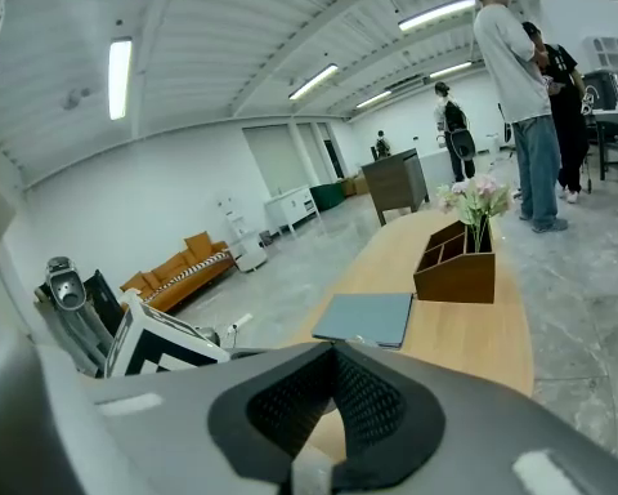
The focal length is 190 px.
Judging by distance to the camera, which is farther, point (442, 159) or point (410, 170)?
point (442, 159)

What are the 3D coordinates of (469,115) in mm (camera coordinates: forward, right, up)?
(3345, 3924, 3386)

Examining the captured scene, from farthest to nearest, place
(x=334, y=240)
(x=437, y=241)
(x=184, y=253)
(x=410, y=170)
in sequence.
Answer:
(x=184, y=253), (x=334, y=240), (x=410, y=170), (x=437, y=241)

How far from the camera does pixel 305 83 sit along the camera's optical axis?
2876mm

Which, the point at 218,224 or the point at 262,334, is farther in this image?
the point at 218,224

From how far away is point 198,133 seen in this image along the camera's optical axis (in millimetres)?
3098

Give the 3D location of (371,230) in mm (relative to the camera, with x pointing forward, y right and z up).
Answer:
(2217, 737, 208)

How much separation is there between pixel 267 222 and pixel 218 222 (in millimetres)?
998

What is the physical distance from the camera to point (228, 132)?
3464 mm

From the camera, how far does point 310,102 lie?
3.958 metres

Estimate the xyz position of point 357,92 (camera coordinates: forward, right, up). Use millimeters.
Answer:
(4332, 1196, 4221)

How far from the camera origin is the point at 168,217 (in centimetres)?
284.1

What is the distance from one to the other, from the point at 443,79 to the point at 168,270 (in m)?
7.142

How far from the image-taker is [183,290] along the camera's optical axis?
7.945ft

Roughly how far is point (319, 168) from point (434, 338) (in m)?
5.343

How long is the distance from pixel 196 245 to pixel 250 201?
1.359 meters

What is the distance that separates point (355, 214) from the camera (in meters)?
3.197

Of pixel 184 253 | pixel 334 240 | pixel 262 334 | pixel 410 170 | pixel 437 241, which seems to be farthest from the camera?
pixel 184 253

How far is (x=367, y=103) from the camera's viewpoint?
450.8cm

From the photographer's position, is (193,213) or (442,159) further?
(193,213)

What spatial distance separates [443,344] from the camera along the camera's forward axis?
0.266 metres

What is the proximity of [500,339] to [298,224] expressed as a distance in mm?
4285

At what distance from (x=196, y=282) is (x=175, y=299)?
0.357m
